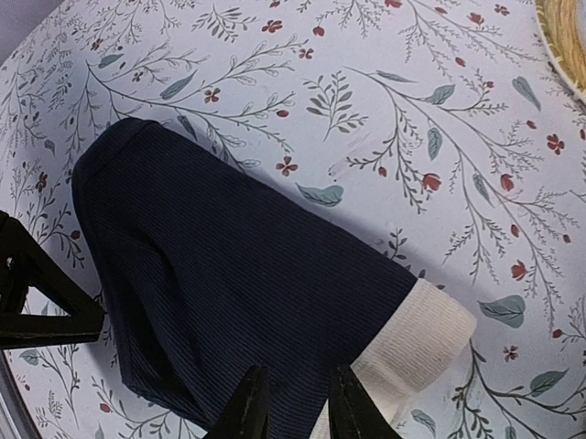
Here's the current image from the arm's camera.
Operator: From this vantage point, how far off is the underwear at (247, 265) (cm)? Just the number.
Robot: 15.8
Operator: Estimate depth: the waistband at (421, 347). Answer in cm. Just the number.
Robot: 11.5
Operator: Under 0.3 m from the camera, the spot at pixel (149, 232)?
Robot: yes
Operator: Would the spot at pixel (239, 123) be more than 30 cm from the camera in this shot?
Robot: no
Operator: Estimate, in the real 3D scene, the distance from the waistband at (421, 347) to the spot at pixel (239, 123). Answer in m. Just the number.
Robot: 0.172
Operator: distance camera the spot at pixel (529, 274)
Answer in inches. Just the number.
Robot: 5.9
